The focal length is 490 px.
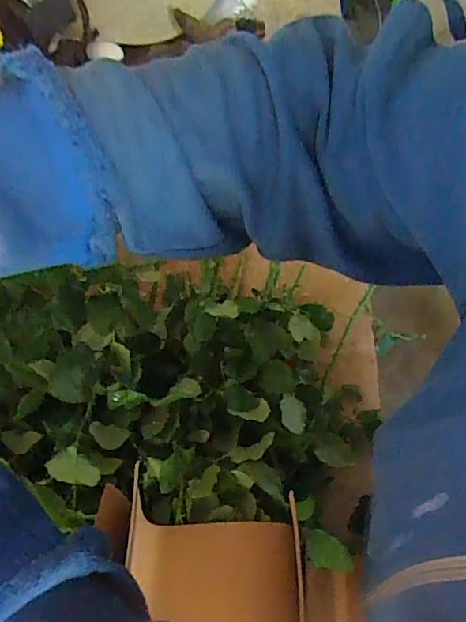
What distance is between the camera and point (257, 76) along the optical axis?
0.985 feet

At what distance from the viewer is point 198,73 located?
0.970 ft

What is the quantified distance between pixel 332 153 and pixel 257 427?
0.27m

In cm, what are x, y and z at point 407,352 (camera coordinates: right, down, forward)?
(26.3, 6.7, 71.6)

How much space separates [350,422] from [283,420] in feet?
0.42

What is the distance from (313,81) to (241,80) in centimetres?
4.1

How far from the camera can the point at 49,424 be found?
49.2 centimetres

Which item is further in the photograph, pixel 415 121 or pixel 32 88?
pixel 415 121

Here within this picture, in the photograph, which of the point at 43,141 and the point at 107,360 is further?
the point at 107,360

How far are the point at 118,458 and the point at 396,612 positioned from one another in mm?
285

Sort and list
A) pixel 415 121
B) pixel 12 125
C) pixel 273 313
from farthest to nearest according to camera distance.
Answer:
pixel 273 313 → pixel 415 121 → pixel 12 125

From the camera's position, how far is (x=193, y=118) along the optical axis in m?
0.29

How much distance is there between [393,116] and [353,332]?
435mm

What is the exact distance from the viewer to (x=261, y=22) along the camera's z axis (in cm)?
124.6

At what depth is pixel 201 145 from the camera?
29.1 cm

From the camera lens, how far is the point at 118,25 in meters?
1.38

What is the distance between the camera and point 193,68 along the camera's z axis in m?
0.29

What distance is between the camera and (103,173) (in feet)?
0.85

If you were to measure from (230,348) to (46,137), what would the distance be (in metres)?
0.35

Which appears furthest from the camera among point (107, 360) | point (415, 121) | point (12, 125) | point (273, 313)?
point (273, 313)

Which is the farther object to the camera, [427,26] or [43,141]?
[427,26]

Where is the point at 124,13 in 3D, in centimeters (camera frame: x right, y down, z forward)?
(-23.9, -66.4, 132.8)

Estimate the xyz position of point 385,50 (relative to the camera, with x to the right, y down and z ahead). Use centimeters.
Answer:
(8.6, -13.8, 29.6)
